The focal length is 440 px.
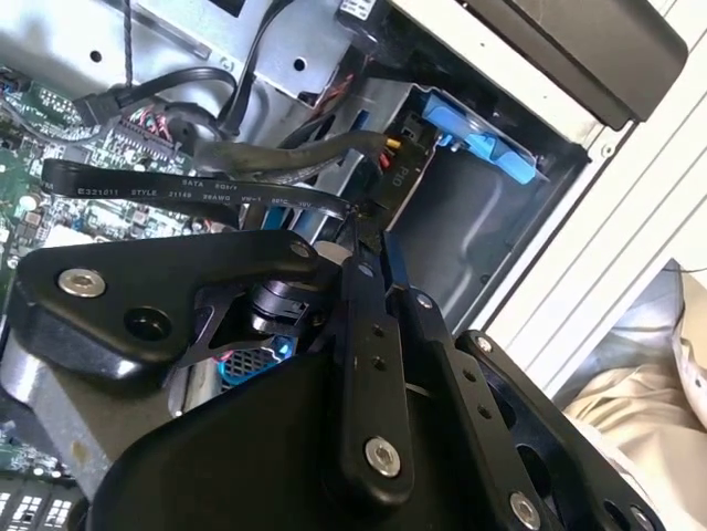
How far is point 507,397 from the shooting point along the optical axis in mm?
103

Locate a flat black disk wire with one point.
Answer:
(189, 188)

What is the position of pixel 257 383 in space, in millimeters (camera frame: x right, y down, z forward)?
(-16, 21, 76)

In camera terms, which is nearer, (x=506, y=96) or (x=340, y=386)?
(x=340, y=386)

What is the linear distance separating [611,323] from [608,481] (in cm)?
40.7

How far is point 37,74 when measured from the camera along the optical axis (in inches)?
9.28

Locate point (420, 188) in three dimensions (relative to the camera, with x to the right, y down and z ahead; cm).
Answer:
(4.0, -4.4, 25.5)

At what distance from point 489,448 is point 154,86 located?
9.36 inches

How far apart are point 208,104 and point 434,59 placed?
159 millimetres

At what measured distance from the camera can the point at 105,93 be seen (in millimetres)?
219

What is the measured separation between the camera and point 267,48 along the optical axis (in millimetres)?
176

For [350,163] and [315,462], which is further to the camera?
[350,163]

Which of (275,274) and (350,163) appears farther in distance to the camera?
(350,163)

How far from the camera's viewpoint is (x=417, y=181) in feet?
0.490

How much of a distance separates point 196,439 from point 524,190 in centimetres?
16.3

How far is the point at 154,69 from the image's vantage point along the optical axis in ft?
0.807

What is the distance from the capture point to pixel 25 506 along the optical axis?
0.319m

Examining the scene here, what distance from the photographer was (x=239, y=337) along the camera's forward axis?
0.335ft
